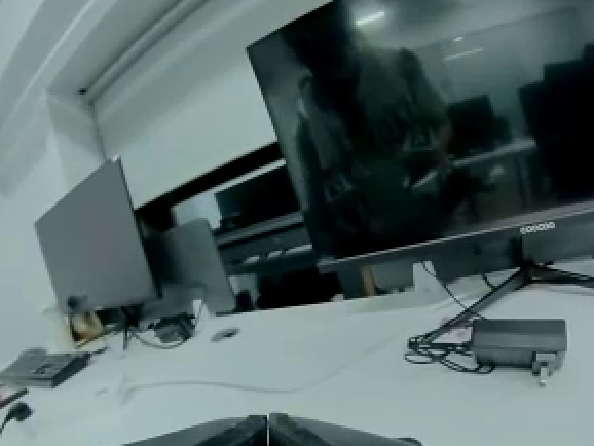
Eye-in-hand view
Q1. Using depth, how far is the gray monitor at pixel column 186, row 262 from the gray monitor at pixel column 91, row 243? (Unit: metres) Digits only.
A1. 0.293

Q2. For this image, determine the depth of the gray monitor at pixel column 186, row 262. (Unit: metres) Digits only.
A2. 0.766

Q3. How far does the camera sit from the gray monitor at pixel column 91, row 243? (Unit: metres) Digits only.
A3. 0.795

